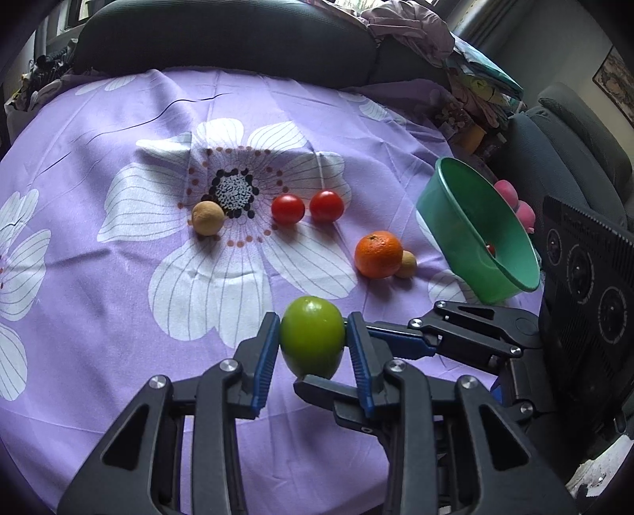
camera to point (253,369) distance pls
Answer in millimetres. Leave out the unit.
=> 77
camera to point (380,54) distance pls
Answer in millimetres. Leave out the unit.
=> 457
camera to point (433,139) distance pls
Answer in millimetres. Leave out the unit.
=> 472
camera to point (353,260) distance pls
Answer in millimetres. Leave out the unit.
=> 222
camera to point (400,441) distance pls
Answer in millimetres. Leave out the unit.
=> 48
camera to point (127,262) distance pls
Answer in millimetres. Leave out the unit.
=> 120
